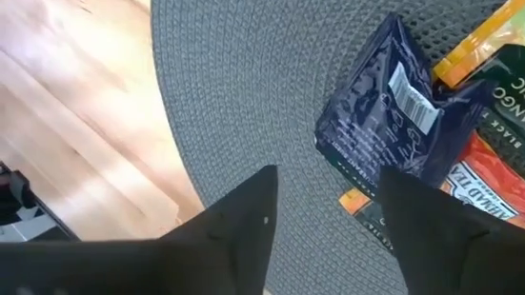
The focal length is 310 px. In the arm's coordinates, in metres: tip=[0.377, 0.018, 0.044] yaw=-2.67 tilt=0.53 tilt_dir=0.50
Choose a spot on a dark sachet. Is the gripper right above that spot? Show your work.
Dark sachet: pixel (386, 125)
Going straight down, the gripper lands at: (365, 142)
Gap right in the picture ≈ 0.009 m
Gap up in the picture ≈ 0.010 m
Picture right, in the arm's axes = (cos(yaw), sin(yaw)) = (cos(-2.67), sin(-2.67)) = (-0.891, -0.454)
Picture up, in the arm's axes = (-sin(yaw), cos(yaw)) = (0.454, -0.891)
Move = gap right × picture right + gap up × picture up = 0.009 × (-0.891, -0.454) + 0.010 × (0.454, -0.891) = (-0.003, -0.013) m
New position = tip + move = (0.377, 0.018) + (-0.003, -0.013) = (0.374, 0.005) m
Length of the move = √((-0.003)² + (-0.013)²) = 0.013 m
Lined up (within 0.02 m)? 0.013 < 0.02, so yes
